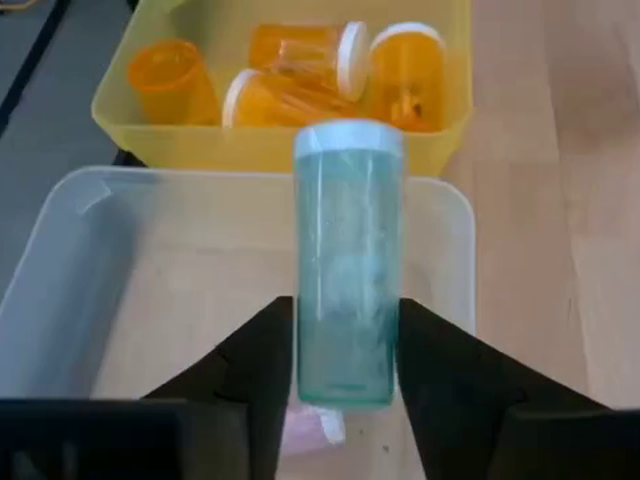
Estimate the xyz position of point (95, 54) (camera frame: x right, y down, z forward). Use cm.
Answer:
(-61.4, -50.8, 115.5)

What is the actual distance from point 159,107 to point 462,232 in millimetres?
166

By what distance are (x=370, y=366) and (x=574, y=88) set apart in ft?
0.873

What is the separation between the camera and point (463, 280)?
16.3cm

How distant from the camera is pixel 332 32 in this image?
0.852 feet

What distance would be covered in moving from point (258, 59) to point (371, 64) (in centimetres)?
7.1

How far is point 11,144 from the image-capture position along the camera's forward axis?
103.1cm

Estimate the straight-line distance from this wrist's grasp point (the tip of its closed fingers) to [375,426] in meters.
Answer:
0.110

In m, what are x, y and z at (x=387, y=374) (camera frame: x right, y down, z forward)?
(0.015, 0.029, 0.094)

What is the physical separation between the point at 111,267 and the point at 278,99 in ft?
0.419

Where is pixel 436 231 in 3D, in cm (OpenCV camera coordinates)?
(5.0, -0.4, 18.6)

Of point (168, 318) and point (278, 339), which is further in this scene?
point (168, 318)

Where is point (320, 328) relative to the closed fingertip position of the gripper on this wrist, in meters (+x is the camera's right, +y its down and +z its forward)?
(-0.007, -0.001, -0.016)

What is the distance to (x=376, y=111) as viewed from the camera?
23.7 cm

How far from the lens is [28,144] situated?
3.359 ft

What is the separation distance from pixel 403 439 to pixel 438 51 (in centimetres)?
19.9

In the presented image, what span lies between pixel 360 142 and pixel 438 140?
4.34 inches

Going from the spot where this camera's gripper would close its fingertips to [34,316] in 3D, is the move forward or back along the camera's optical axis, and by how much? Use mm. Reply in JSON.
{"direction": "forward", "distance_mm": 70}

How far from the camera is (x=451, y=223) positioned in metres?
0.175

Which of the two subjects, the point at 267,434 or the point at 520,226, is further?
the point at 520,226

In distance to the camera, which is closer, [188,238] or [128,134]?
[128,134]

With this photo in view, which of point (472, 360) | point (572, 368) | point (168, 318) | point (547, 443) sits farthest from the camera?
point (168, 318)

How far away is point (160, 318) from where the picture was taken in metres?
0.235

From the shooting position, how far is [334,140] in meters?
0.093

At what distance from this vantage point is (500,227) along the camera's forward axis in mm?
237

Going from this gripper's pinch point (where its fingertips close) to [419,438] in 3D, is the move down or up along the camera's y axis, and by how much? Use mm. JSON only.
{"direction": "down", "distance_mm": 20}

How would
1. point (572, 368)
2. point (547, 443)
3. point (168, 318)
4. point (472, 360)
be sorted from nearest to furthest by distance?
point (547, 443)
point (472, 360)
point (572, 368)
point (168, 318)
